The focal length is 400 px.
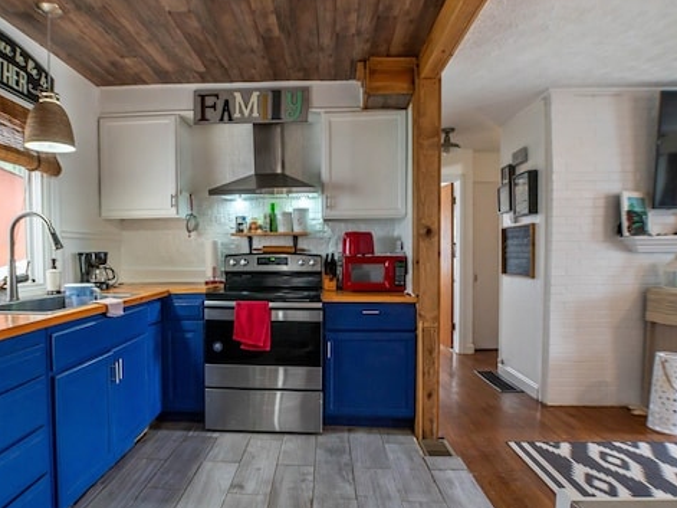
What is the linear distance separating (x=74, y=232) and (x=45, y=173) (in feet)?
1.47

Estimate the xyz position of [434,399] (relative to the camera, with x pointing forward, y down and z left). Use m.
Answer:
(2.54, 0.91, -0.59)

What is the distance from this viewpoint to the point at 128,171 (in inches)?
116

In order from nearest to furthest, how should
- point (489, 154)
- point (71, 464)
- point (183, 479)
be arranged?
point (71, 464), point (183, 479), point (489, 154)

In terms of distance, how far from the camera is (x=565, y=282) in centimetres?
332

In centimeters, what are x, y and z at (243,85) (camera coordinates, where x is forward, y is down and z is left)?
(305, -128, 74)

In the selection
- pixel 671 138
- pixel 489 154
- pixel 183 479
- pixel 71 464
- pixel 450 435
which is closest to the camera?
pixel 71 464

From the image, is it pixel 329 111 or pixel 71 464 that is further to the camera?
pixel 329 111

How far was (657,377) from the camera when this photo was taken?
2937 millimetres

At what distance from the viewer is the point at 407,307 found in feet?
8.77

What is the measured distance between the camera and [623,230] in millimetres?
3237

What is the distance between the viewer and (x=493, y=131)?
430 centimetres

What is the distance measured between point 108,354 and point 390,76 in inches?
93.8

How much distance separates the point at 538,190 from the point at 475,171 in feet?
5.51

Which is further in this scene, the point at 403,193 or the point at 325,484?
the point at 403,193

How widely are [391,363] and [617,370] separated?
1.94 m

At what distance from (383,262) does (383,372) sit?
76cm

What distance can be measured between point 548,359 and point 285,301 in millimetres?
2189

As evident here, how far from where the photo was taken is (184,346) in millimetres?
2645

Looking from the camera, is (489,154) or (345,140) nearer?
(345,140)

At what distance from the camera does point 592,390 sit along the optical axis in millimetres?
3331

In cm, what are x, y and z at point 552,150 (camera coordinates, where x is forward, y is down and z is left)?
(332, -79, -163)

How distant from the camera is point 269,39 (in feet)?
7.91
